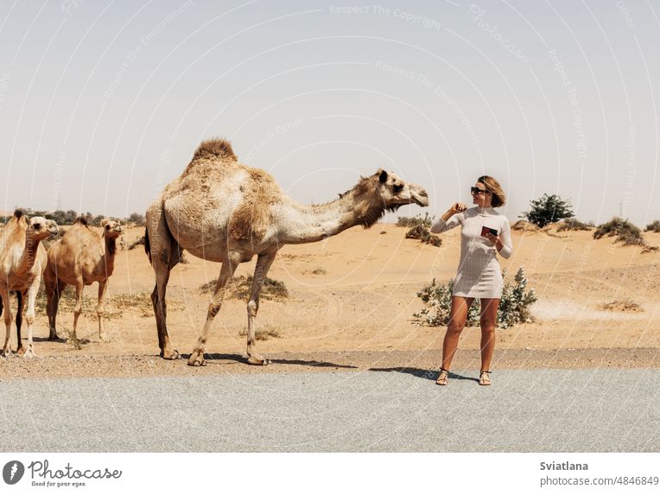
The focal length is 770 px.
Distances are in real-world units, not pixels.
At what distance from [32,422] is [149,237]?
5.86 meters

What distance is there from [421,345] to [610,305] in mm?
8766

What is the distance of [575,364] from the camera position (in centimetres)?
1245

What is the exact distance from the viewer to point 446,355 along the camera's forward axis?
1051 cm

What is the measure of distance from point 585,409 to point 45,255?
10835 mm

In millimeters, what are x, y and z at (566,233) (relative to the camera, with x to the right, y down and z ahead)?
(13828, -809, 45172)

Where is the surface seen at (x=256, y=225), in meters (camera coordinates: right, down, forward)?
(-1.18, -0.35, 12.34)

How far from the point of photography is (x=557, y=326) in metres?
19.7

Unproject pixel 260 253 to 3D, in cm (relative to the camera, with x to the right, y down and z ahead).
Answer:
(-114, 10, 1267)

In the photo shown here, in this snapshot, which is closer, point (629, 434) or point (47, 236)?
point (629, 434)

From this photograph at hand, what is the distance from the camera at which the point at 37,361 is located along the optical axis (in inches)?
482

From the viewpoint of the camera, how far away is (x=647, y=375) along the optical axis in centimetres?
1146

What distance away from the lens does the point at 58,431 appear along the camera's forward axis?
26.2ft

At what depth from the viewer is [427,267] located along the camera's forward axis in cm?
3603

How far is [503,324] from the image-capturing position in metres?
19.4

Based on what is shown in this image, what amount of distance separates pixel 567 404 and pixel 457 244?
32.7 meters

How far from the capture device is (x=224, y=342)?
1807 centimetres

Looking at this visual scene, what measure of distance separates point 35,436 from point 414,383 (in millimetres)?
5022

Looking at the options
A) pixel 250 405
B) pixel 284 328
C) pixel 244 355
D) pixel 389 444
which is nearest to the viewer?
pixel 389 444

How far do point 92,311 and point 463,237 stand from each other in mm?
15362

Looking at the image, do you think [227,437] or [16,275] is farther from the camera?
[16,275]

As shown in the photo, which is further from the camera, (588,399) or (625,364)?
(625,364)

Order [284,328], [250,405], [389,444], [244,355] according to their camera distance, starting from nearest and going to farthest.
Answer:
[389,444], [250,405], [244,355], [284,328]
